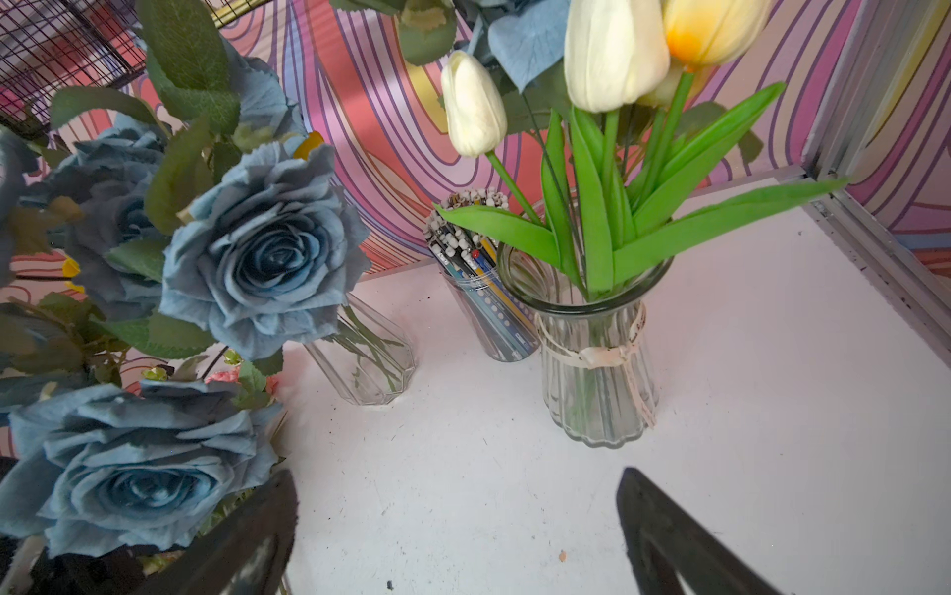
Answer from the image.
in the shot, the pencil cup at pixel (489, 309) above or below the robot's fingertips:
above
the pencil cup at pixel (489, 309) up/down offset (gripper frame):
0.078 m down
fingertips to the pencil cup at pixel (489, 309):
0.258 m
